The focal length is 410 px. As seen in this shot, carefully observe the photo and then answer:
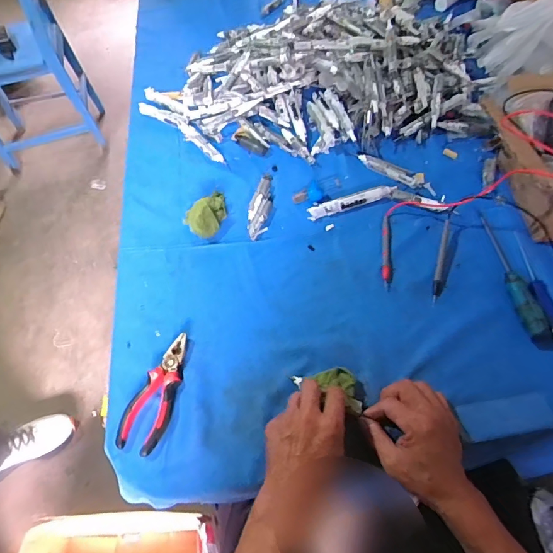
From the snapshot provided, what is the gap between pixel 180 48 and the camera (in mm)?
1015

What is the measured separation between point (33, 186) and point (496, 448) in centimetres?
186.2

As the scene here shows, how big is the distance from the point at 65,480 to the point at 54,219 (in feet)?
3.238

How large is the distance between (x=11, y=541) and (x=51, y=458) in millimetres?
196

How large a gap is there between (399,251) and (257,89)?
0.447 meters

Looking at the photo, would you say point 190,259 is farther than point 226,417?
Yes

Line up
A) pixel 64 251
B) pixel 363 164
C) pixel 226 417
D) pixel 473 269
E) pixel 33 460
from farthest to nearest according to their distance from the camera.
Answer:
pixel 64 251 > pixel 33 460 > pixel 363 164 > pixel 473 269 > pixel 226 417

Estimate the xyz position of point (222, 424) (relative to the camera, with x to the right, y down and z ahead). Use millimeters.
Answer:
(-68, 186, 516)

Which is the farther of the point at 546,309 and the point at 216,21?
the point at 216,21

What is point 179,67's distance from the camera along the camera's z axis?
98.3cm

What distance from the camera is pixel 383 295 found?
23.56 inches

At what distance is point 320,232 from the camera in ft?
2.218

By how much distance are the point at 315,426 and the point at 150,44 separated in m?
1.016

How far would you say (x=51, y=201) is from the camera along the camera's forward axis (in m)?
1.669

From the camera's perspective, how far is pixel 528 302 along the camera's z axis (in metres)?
0.554

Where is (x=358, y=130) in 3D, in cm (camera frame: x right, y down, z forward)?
(15.6, -28.0, 78.9)

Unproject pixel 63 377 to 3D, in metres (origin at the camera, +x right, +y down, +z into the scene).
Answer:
(-0.640, 0.304, 1.234)

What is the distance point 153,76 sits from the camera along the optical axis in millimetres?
973

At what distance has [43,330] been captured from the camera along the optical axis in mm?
1301

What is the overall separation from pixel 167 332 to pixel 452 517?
1.355ft

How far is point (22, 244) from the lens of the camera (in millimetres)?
1552

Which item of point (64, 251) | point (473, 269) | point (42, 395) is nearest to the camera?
point (473, 269)

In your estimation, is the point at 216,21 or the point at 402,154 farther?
the point at 216,21
